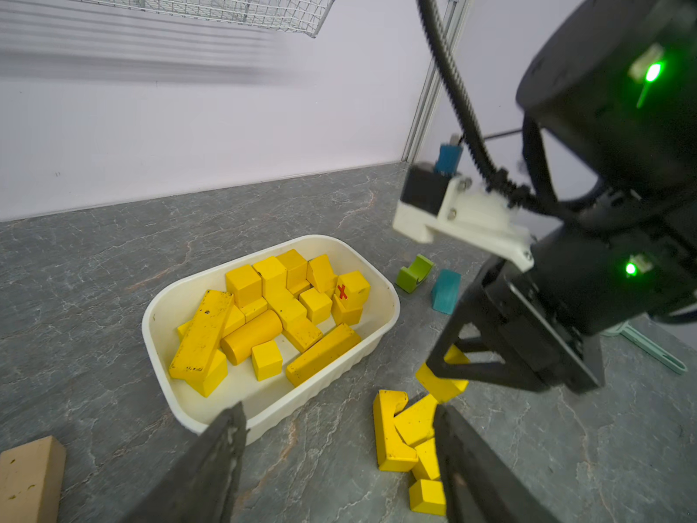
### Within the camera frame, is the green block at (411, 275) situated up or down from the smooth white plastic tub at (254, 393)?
up

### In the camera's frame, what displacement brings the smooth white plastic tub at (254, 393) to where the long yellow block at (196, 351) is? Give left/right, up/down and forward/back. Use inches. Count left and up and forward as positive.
[+1.8, +1.9, -1.0]

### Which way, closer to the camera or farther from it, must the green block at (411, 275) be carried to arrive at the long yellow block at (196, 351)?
closer

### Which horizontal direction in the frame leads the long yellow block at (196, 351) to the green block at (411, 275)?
right

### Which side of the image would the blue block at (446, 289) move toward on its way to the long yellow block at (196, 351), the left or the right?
left

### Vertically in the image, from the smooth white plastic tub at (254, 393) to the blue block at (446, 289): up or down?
up

